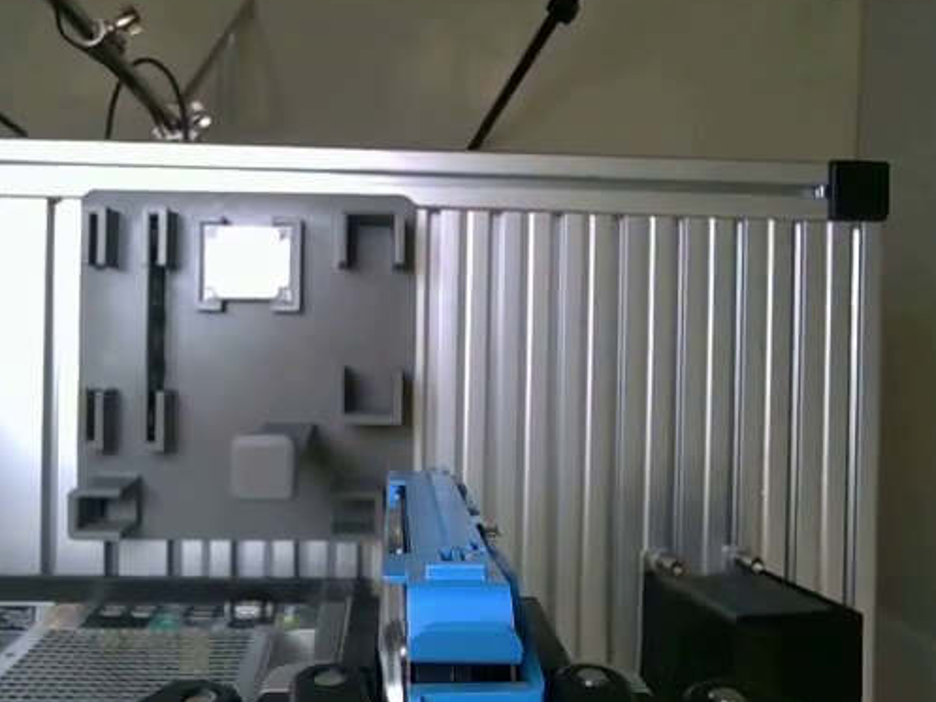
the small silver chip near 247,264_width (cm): 5.6
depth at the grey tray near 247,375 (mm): 462
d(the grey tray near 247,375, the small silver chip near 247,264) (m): 0.069
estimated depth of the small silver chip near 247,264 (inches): 17.6
